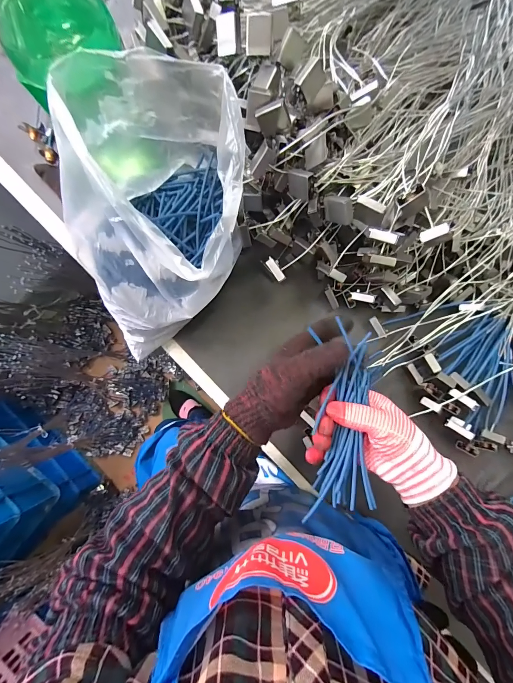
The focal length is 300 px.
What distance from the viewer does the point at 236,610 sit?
0.724 feet

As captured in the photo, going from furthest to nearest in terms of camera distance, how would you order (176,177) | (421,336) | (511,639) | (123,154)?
1. (421,336)
2. (176,177)
3. (123,154)
4. (511,639)

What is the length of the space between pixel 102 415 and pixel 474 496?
1183 mm

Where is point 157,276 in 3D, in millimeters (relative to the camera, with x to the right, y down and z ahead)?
(-98, -65, 302)

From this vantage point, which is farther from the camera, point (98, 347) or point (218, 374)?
point (98, 347)

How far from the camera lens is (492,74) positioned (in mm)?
473

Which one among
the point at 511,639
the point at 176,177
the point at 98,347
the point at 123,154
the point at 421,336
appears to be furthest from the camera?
the point at 98,347

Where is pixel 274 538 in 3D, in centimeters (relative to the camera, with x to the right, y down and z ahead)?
(1.6, 18.1, 27.7)

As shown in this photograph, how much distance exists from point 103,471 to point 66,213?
1.123 meters

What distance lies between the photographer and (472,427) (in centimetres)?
42.8

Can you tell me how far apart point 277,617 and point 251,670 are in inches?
1.66

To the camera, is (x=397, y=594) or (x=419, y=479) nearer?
(x=397, y=594)

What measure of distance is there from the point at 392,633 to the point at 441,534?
0.110 meters

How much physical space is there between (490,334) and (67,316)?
1304 mm

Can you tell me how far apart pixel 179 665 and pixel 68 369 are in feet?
4.023

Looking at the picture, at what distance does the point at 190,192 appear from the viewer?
378mm

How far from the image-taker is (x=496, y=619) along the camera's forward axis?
25.5 cm

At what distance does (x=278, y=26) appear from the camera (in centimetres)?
33.5

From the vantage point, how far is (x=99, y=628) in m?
0.231

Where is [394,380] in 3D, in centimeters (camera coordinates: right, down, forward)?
(21.4, 6.0, 46.9)

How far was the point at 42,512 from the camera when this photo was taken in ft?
2.715

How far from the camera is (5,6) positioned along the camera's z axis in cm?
23.9
